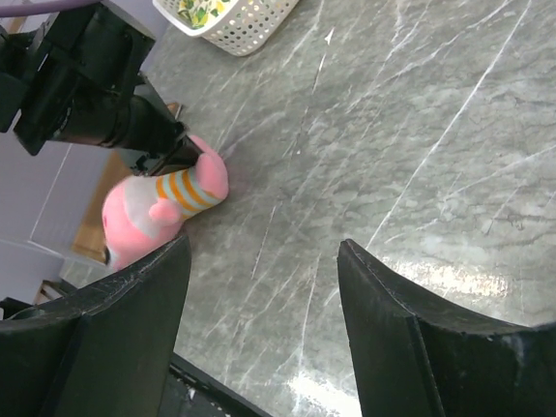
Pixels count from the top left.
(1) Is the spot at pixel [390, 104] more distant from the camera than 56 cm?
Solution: Nope
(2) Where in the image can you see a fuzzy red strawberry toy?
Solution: I can't find the fuzzy red strawberry toy in this picture.
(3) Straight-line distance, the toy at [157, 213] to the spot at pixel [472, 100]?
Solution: Approximately 35.2 cm.
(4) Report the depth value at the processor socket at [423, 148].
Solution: I can't see the processor socket here.
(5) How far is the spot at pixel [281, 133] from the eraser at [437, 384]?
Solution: The camera can't see the eraser from here.
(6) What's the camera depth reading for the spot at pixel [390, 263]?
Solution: Somewhere near 31.3 cm.
